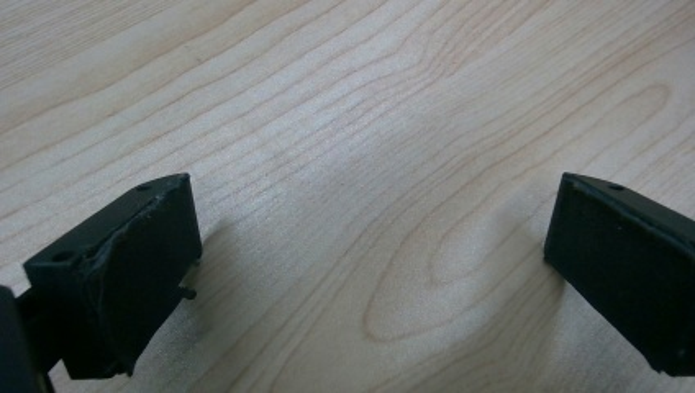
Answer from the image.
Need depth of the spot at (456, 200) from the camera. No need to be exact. 4 in.
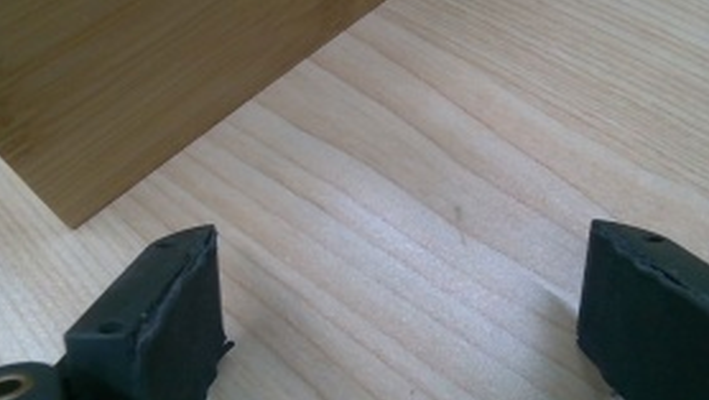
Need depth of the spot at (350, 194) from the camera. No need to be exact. 5 in.
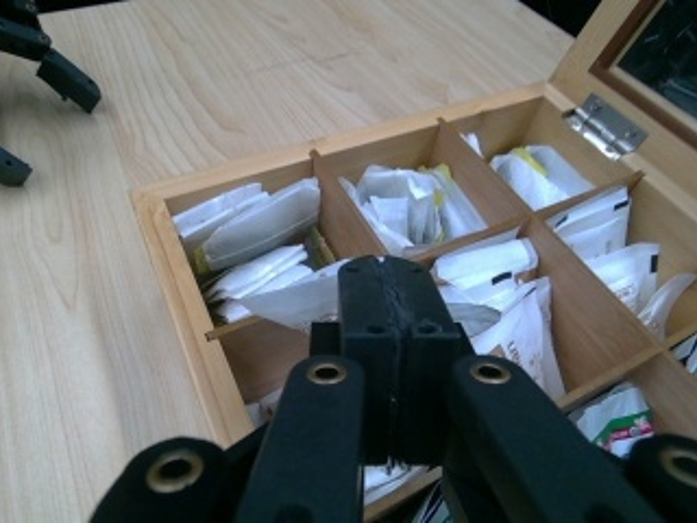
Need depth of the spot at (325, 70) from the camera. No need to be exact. 15 in.
